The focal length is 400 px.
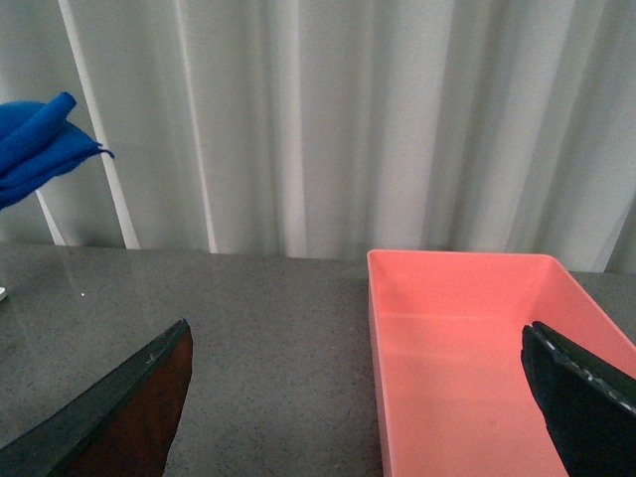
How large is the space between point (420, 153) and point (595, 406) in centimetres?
55.7

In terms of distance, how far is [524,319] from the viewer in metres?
0.545

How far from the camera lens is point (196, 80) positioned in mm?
562

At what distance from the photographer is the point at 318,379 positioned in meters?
0.461

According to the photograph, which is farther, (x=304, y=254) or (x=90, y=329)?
(x=304, y=254)

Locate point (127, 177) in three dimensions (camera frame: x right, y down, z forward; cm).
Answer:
(-32.1, -11.1, 66.3)

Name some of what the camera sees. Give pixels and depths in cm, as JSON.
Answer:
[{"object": "bin", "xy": [466, 349], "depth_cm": 49.9}]

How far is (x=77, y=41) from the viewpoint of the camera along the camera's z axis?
534 mm

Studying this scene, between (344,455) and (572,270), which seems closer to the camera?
(344,455)

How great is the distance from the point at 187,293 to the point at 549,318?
20.05 inches

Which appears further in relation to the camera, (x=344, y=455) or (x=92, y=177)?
(x=92, y=177)

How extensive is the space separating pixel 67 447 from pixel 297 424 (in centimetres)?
38.1

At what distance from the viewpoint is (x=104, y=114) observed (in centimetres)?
59.7

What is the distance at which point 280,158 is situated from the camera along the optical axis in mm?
631

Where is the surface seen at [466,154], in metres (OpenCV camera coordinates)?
(0.236, -0.142, 0.628)

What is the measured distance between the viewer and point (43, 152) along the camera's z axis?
1.296 feet

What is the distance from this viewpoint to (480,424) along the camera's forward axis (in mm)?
403

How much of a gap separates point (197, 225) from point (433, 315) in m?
0.442
